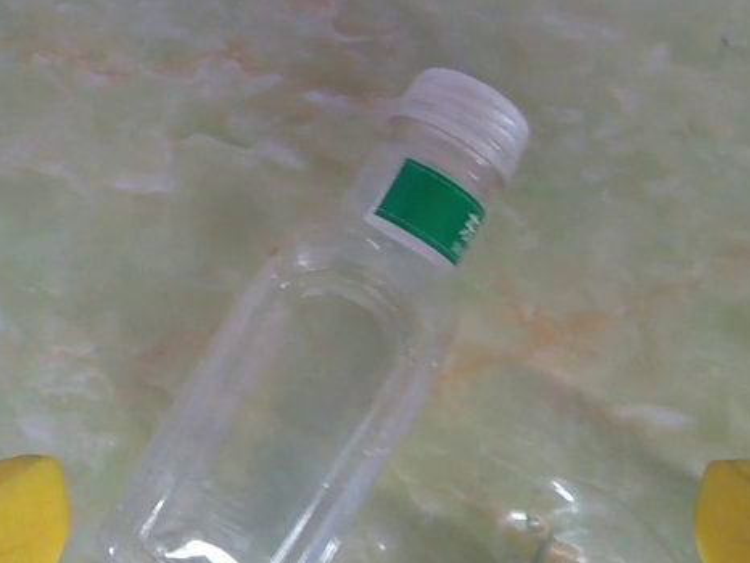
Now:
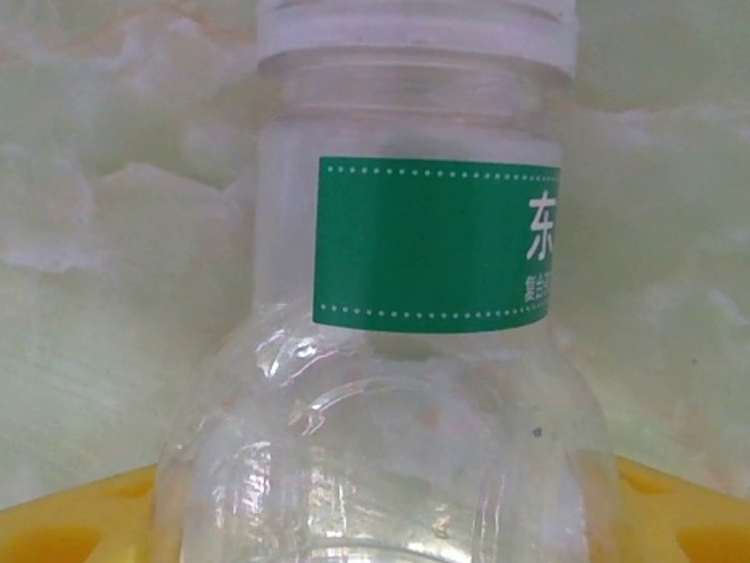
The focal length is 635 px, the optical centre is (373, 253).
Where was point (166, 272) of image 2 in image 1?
[211, 194]
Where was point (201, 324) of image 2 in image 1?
[230, 223]
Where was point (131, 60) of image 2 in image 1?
[200, 79]
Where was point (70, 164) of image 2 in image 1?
[160, 133]
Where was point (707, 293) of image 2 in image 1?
[503, 208]
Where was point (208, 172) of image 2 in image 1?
[240, 140]
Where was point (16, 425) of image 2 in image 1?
[109, 286]
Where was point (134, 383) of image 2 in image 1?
[187, 259]
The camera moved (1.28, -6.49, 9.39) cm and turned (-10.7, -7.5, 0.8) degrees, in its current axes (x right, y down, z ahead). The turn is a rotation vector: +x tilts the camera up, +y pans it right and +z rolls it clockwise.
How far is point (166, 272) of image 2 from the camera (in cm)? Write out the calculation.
Match in image 1: (211, 194)
Lens distortion: small
Without the rotation = (211, 194) rotated by (10.7, 7.5, -0.8) degrees = (292, 75)
Parallax in y = 75 - 272 = -197 px
Pixels from centre = 75 - 253 = -178 px
Depth = (focal length · move down - pixels from centre · move ahead) / parallax = (635 · (-6.49) - (-178) · 9.39) / (-197) = (-4121.15 - (-1671.42)) / (-197) = -2449.73 / (-197) = 12.4 cm
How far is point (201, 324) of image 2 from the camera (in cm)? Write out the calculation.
Match in image 1: (230, 223)
Lens distortion: small
Without the rotation = (230, 223) rotated by (10.7, 7.5, -0.8) degrees = (312, 105)
Parallax in y = 105 - 324 = -219 px
Pixels from centre = 105 - 253 = -148 px
Depth = (focal length · move down - pixels from centre · move ahead) / parallax = (635 · (-6.49) - (-148) · 9.39) / (-219) = (-4121.15 - (-1389.72)) / (-219) = -2731.43 / (-219) = 12.5 cm
